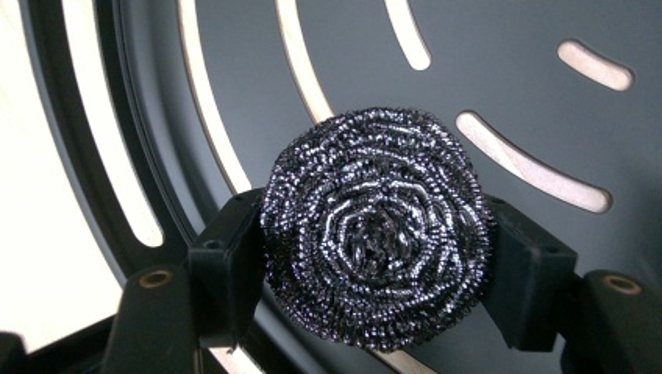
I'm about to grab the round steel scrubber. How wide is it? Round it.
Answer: 5 cm.
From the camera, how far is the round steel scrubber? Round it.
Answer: 7 cm.
